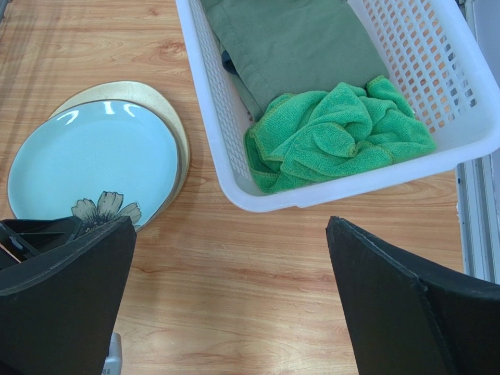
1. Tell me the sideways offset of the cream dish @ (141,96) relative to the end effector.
Estimate: 11.6cm to the left.
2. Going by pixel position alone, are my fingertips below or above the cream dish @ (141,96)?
In the image, the fingertips are below the cream dish @ (141,96).
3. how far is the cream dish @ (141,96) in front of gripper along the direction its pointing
Close to 28.2cm.
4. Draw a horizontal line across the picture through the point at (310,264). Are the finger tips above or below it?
In the picture, the finger tips are above the point at (310,264).
